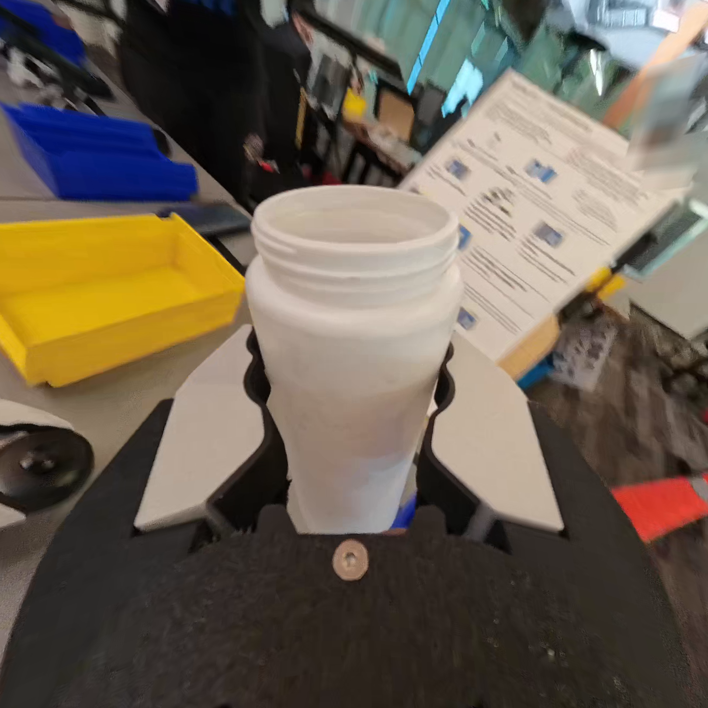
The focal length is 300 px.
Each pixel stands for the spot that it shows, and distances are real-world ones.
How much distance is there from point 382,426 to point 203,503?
0.059m

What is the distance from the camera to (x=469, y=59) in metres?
4.274

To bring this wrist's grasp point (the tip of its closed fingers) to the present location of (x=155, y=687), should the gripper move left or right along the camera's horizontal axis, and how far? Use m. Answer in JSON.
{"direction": "left", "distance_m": 0.024}

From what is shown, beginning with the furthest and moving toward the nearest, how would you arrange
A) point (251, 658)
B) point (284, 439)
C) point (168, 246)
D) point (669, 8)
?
point (669, 8) > point (168, 246) > point (284, 439) > point (251, 658)

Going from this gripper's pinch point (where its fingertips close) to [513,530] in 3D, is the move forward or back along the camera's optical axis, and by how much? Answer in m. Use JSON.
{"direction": "back", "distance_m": 0.086}

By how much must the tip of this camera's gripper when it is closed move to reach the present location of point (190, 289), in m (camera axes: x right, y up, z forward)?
(-0.317, 0.115, 0.434)

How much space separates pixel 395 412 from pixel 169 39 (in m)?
1.287

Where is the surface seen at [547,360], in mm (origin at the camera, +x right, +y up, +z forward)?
(1231, -41, 1887)

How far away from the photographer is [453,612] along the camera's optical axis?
44 mm

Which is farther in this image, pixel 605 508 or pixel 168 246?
pixel 168 246

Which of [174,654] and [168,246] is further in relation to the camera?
[168,246]

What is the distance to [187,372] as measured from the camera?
0.467 meters

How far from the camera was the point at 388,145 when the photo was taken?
92.26 inches

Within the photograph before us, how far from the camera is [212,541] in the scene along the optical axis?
6.2 cm

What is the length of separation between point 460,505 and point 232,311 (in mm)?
542

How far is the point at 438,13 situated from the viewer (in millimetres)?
4028

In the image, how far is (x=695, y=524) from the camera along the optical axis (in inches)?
72.15

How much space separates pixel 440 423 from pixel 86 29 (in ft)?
14.770

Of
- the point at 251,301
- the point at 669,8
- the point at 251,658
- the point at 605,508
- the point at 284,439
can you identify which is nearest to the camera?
the point at 251,658

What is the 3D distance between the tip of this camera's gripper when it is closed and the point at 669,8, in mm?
5566

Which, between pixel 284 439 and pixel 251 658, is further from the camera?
pixel 284 439

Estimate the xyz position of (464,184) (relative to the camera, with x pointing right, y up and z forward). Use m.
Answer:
(0.158, 0.241, 0.424)

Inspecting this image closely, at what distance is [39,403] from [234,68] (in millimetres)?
1062

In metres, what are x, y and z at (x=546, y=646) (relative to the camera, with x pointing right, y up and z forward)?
(0.026, -0.040, 0.041)

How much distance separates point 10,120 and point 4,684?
95.6cm

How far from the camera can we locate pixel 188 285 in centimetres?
58.3

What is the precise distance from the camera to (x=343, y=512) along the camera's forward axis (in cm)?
14.4
